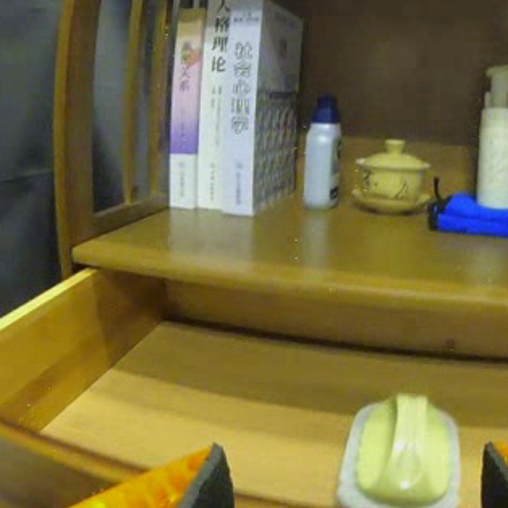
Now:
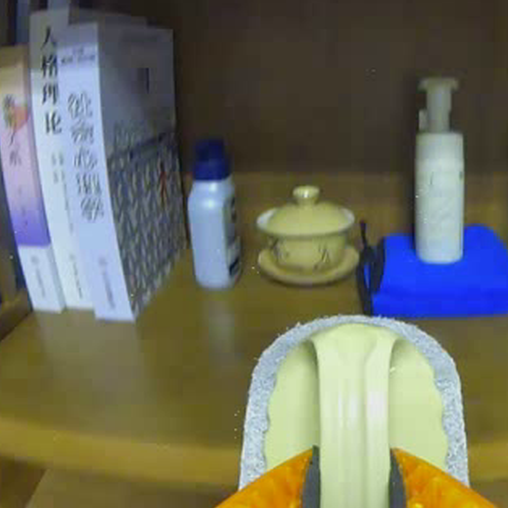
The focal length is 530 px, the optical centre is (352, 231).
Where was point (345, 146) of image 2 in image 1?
[427, 121]
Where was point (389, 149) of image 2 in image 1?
[461, 126]
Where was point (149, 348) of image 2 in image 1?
[259, 241]
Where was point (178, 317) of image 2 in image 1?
[284, 226]
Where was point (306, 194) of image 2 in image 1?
[395, 144]
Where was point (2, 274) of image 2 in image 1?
[155, 170]
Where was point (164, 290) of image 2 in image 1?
[276, 205]
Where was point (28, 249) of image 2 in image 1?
[178, 156]
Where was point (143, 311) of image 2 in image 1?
[259, 213]
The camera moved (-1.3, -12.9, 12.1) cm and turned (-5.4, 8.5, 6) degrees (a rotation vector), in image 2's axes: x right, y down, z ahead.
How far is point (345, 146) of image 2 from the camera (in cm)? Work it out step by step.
Same point in image 1: (427, 121)
Lens distortion: too large to triangulate
Depth ≈ 52.1 cm
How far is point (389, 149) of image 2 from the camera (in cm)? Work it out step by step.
Same point in image 1: (461, 126)
Lens distortion: too large to triangulate
Depth ≈ 52.4 cm
